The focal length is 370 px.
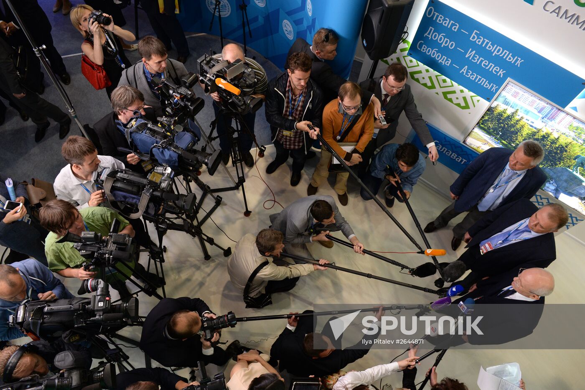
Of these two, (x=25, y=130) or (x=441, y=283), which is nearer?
(x=441, y=283)

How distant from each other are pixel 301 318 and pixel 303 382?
1.76 ft

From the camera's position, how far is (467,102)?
145 inches

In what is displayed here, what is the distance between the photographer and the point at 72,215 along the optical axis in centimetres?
250

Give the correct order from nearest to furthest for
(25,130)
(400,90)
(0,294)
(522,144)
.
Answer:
(0,294), (522,144), (400,90), (25,130)

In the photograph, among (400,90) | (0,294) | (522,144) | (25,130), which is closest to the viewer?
(0,294)

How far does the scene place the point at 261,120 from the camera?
499cm

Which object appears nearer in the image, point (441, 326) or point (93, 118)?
point (441, 326)

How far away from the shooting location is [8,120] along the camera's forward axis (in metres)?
4.66

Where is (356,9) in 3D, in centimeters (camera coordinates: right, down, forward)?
(62, -180, 358)

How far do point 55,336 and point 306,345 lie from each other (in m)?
1.66

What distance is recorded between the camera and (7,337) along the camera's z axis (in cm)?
261

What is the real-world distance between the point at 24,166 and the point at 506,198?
17.0ft

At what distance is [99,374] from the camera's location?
7.05 ft

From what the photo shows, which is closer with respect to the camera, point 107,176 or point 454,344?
point 107,176

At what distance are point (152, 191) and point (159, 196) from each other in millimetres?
55

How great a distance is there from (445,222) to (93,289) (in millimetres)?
3488

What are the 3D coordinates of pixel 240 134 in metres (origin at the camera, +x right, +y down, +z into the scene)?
(-0.60, -0.69, 4.23)

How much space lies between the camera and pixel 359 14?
3.64 m

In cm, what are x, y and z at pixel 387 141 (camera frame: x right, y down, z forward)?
(112, -62, 433)

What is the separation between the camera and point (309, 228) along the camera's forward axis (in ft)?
11.1

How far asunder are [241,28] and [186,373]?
15.2ft

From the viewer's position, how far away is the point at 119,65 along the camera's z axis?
384 centimetres
